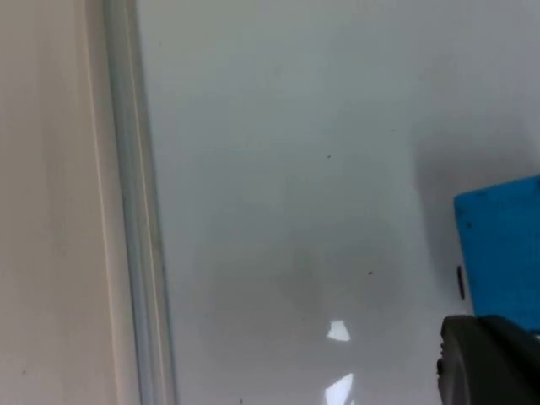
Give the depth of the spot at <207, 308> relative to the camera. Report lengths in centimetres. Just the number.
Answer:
17.6
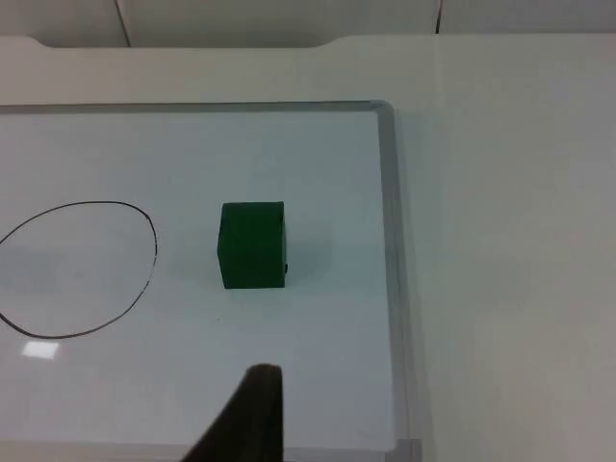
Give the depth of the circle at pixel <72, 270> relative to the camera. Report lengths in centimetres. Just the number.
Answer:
49.6
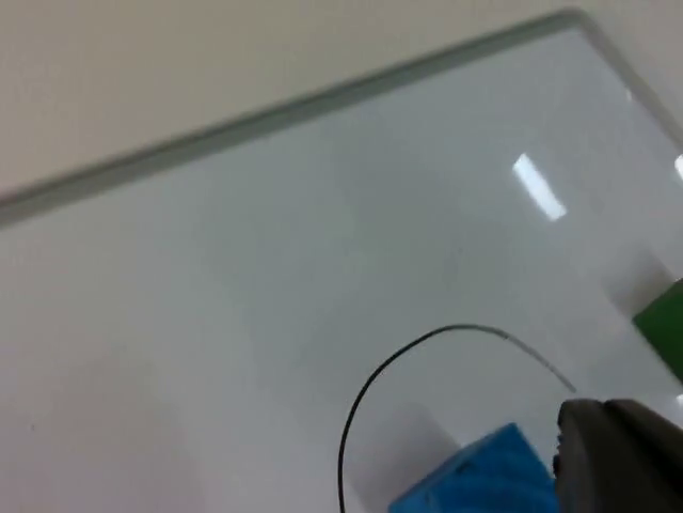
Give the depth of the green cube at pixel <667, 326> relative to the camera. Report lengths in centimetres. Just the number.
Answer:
36.1
